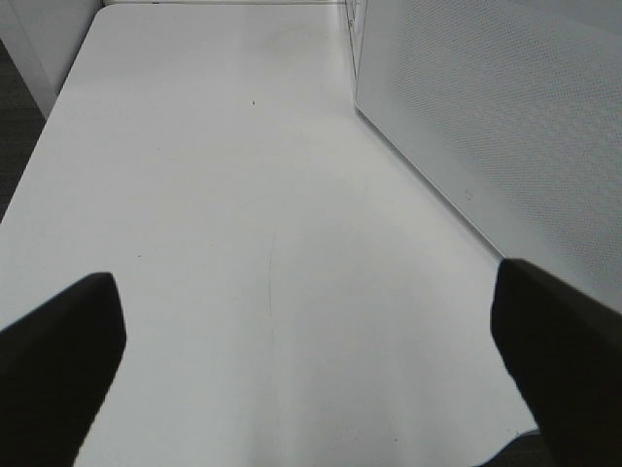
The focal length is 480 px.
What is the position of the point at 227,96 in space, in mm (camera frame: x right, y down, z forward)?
(-98, -140, 582)

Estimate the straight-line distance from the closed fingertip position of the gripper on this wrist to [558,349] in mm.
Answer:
55

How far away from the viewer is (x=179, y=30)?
0.673 meters

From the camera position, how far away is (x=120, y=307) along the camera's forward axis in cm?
12.3

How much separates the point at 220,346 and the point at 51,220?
215mm

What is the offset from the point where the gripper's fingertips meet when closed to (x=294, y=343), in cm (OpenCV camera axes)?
(-1.1, 7.4, 26.5)

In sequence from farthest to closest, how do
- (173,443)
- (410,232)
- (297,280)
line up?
(410,232), (297,280), (173,443)

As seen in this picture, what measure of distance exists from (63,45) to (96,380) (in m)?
0.615

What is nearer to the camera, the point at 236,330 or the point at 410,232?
the point at 236,330

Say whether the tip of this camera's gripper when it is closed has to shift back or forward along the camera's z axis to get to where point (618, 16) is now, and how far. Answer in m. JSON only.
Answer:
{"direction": "forward", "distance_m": 0.142}

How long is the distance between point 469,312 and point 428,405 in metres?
0.088

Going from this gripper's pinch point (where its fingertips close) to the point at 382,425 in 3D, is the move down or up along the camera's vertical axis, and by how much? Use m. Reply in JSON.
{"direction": "down", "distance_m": 0.122}

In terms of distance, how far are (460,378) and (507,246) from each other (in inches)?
4.82

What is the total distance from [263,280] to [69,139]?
28.7cm

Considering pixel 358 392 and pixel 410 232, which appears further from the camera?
pixel 410 232

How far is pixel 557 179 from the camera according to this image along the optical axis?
34.0 centimetres

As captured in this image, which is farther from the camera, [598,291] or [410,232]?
[410,232]

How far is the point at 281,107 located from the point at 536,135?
30.7 cm

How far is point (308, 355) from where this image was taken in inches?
14.96

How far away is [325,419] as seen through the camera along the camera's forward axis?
13.78 inches

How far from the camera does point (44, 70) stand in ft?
1.857

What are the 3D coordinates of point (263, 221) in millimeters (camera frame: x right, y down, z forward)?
(-44, 9, 463)

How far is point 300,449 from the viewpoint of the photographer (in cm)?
33.8

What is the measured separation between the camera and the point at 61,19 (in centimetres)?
60.5

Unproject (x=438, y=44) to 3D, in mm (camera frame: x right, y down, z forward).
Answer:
(106, -137, 395)

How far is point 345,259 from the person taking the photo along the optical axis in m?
0.437

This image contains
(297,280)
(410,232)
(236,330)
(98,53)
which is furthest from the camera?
(98,53)
